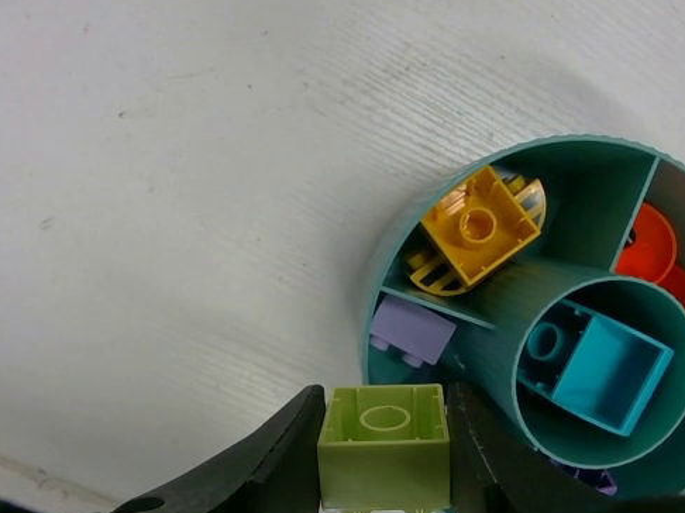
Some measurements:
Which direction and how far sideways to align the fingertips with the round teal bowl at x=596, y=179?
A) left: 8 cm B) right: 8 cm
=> B)
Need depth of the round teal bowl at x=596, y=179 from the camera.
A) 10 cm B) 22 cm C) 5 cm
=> B)
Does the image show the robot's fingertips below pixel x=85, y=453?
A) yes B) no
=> B)
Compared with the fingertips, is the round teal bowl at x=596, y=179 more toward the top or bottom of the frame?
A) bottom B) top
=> B)
